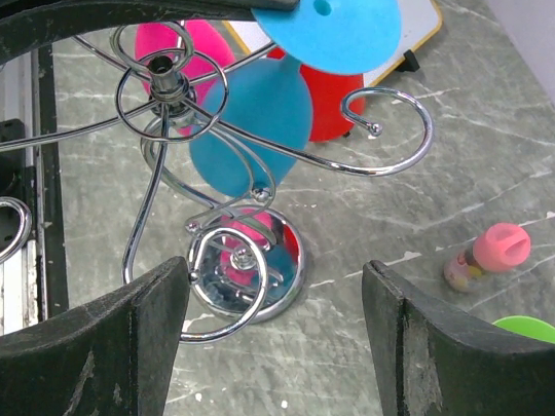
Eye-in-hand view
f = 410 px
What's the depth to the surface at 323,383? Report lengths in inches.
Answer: about 17.3 inches
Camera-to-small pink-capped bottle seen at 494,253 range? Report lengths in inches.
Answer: about 14.2 inches
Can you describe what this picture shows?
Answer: A black gripper reaches toward a shiny metal utensil rack with curled hooks holding blue, red and pink utensils, above a grey marbled surface with a pink-topped container and a green item at the right.
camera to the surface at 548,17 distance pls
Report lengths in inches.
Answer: about 21.5 inches
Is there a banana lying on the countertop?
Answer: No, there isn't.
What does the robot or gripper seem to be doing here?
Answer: Handling utensils on a hanging rack
